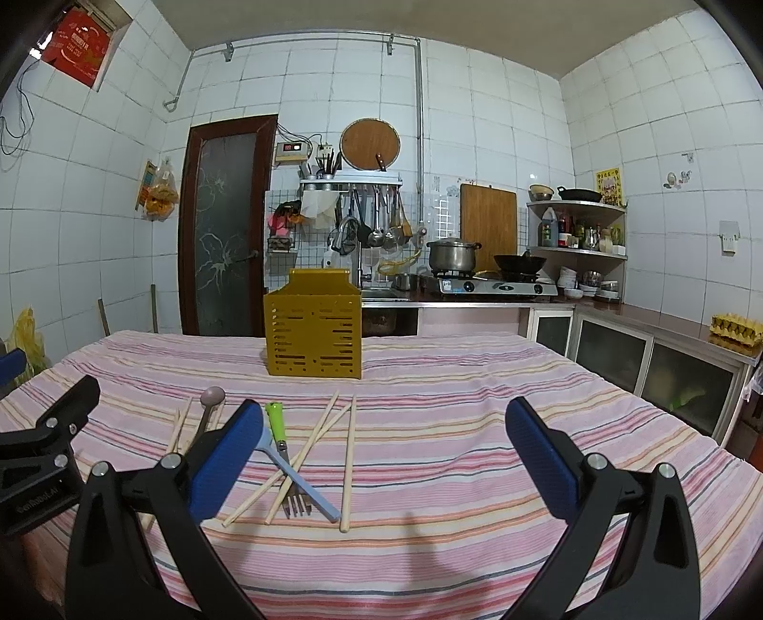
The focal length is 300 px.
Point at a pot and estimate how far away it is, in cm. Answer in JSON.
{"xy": [448, 254], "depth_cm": 141.2}
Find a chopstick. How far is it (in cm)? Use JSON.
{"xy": [353, 412], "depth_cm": 33.8}
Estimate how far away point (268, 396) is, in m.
0.368
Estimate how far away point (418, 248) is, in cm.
174.4
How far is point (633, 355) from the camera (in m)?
0.973
